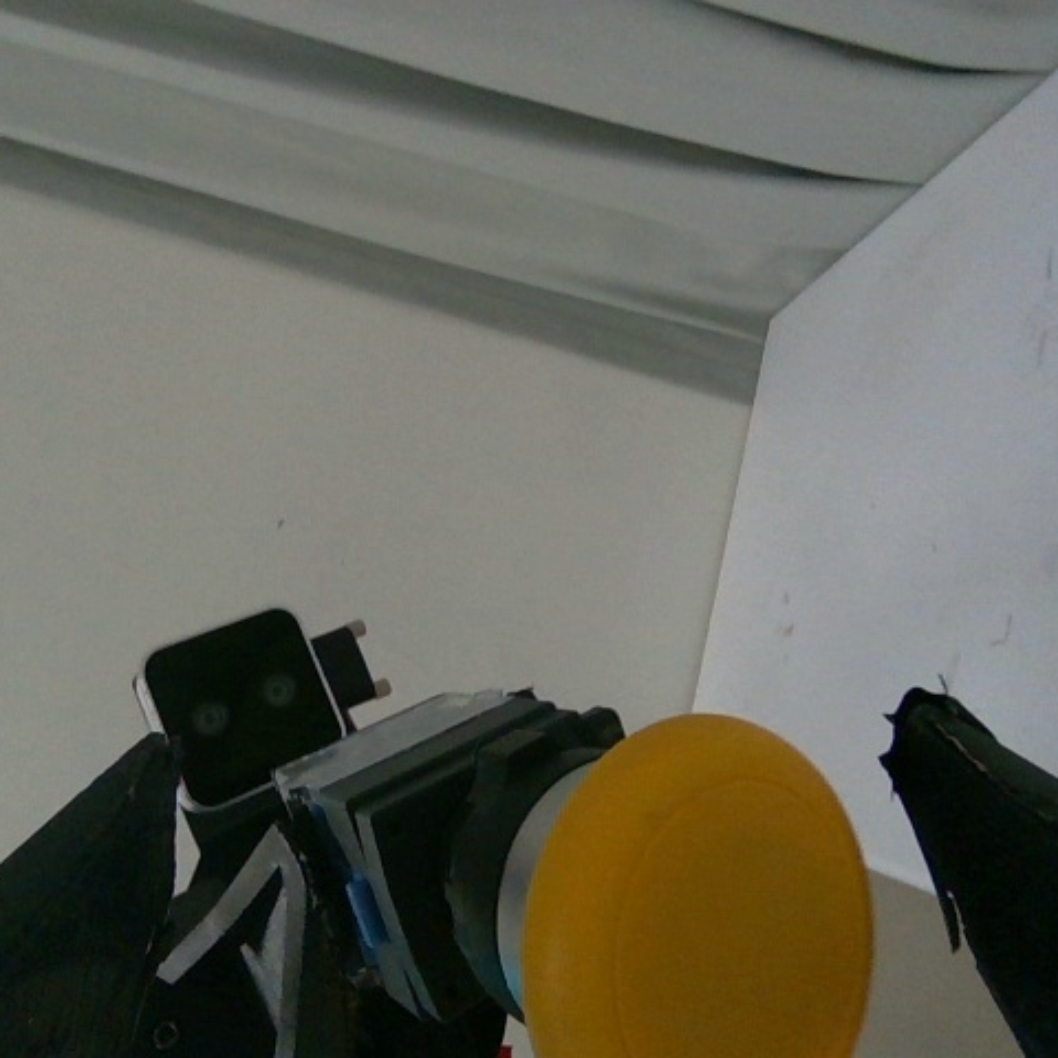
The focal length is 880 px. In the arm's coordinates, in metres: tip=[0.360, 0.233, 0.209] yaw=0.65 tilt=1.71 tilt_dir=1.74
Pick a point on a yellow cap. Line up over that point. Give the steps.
Yellow cap: at (706, 904)
Spot straight below the gripper: right of the picture
Error right in the picture ≈ -0.003 m
Error up in the picture ≈ -0.028 m
Picture right, in the arm's axes = (cos(yaw), sin(yaw)) = (cos(0.65), sin(0.65)) = (0.796, 0.605)
Picture up, in the arm's axes = (-sin(yaw), cos(yaw)) = (-0.605, 0.796)
Move = error right * picture right + error up * picture up = -0.003 * (0.796, 0.605) + (-0.028) * (-0.605, 0.796) = (0.015, -0.024) m
New position = tip + move = (0.360, 0.233) + (0.015, -0.024) = (0.375, 0.209) m
Length of the move = sqrt(0.015^2 + (-0.024)^2) = 0.028 m
Lined up to begin with (within 0.02 m)? 0.028 >= 0.02, so no
